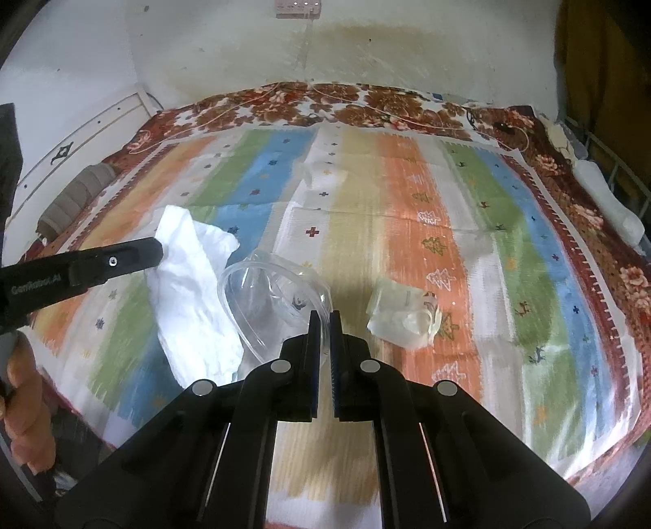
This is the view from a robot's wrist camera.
Input: Please tell me the depth of point column 317, row 217 as seen from the camera. Give it in inches.
Output: 16.1 inches.
Input: 19 inches — is point column 435, row 311 closer than that to the camera? Reply YES or NO.
Output: YES.
Input: How far away from the viewer does point column 351, row 108 sit, in inches?
Output: 30.1 inches.
Input: please estimate depth for point column 451, row 199
Give it in inches.
Output: 17.4 inches.
Input: how far is point column 399, row 54 from point column 451, row 199 in real life
Give it in inches.
Output: 28.9 inches.
Input: distance camera point column 399, row 54
Give it in inches.
Output: 27.8 inches.
